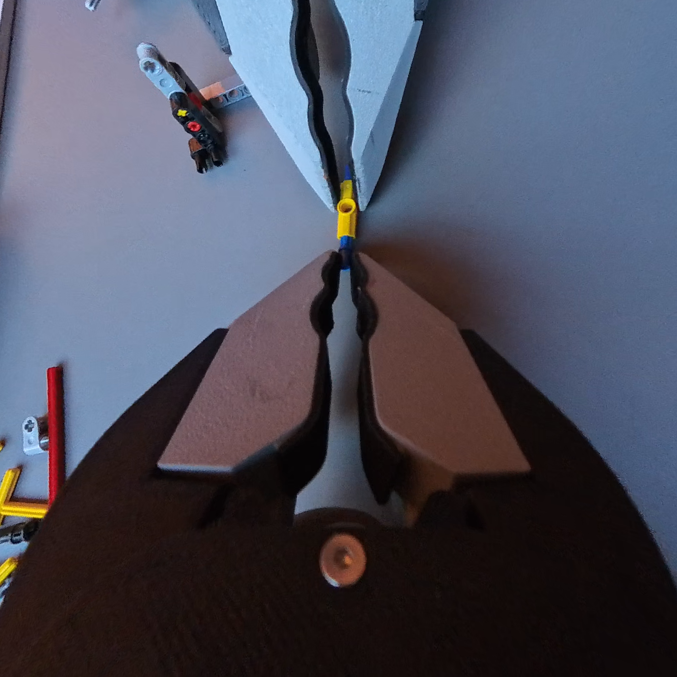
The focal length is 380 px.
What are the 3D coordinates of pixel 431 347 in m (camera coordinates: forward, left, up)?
(0.090, -0.022, -0.001)

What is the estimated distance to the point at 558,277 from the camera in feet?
0.441

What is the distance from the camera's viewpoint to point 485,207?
142 millimetres

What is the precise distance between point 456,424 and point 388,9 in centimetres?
11.6

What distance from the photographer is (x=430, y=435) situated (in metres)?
0.072

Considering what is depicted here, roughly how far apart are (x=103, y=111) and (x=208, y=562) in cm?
22.8

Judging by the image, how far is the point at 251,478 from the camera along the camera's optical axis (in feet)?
0.224

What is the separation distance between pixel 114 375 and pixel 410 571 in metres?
0.160

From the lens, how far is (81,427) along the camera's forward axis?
172 mm

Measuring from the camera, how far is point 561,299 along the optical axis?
13.4 centimetres

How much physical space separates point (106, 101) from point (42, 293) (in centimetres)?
10.5

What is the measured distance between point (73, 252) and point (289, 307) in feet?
0.474

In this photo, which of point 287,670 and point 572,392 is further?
point 572,392

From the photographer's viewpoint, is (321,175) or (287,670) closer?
(287,670)

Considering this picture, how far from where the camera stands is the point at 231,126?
0.564 ft

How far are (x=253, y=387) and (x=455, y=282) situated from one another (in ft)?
0.303

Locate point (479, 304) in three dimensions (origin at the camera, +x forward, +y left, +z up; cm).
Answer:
(14.0, -5.2, 1.3)

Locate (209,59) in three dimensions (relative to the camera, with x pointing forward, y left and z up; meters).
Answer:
(0.179, 0.065, 0.142)

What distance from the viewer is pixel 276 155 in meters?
0.165

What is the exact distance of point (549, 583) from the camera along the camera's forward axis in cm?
5.1
